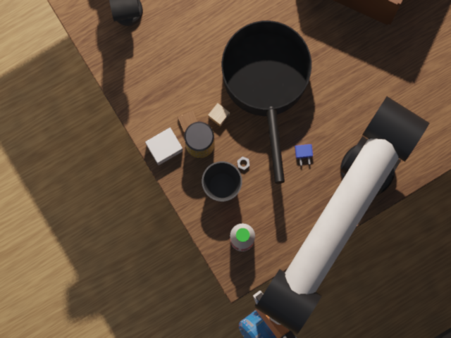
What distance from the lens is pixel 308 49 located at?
353.2 cm

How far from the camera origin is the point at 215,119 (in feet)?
11.797

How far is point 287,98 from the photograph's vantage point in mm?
3632

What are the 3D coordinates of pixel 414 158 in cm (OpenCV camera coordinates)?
(42.8, -2.3, 361.9)

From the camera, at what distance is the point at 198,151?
350.2 centimetres

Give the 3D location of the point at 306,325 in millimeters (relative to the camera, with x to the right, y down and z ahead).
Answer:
(210, 409, 4172)

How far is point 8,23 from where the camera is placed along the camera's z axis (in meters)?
4.270

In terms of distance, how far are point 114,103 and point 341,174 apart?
538 mm

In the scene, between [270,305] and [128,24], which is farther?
[128,24]

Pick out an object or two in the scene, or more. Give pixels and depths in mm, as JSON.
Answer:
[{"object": "bottle", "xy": [242, 237], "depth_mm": 3467}, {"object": "cup", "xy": [222, 181], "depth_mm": 3609}]

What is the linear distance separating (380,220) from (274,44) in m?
0.758

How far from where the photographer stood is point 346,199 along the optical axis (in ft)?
10.349

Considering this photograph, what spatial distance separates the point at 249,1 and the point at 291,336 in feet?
2.620

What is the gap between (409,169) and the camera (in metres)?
3.616

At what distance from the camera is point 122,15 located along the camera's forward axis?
11.056ft

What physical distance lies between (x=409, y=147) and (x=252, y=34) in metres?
0.652

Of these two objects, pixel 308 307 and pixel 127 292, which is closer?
pixel 308 307

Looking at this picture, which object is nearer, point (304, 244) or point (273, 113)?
point (304, 244)
